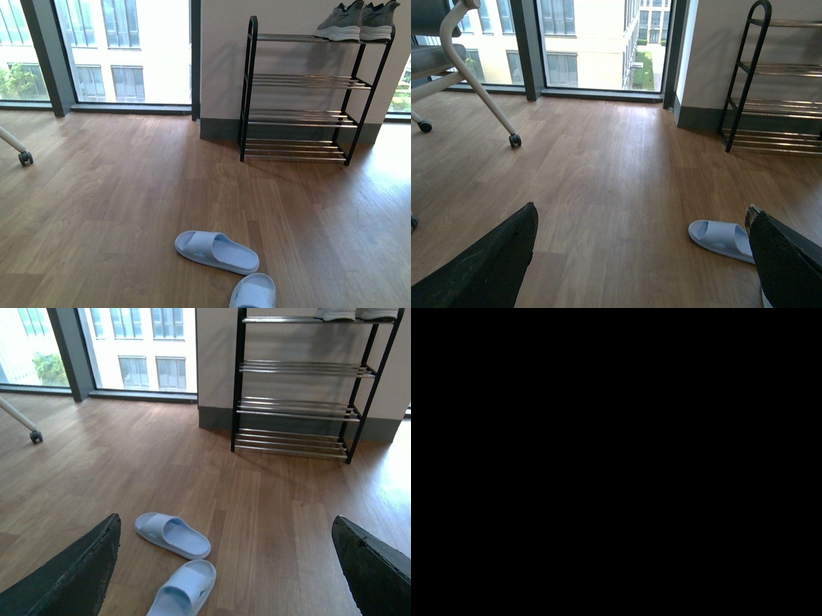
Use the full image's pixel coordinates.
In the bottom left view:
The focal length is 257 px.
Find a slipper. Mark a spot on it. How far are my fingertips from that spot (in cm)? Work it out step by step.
Where the fingertips would meet: at (225, 522), depth ~ 10.0 cm
Slipper: at (172, 535), depth ~ 72.3 cm
Forward = object depth - fingertip depth = 72.3 - 10.0 = 62.3 cm
Right of the fingertips ~ -10.2 cm
Down from the fingertips ~ 17.7 cm
Total distance = sqrt(forward**2 + right**2 + down**2) = sqrt(62.3**2 + (-10.2)**2 + 17.7**2) = 65.6 cm
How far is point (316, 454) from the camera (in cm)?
111.5
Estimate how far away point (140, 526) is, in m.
0.753
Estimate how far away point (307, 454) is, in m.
1.123
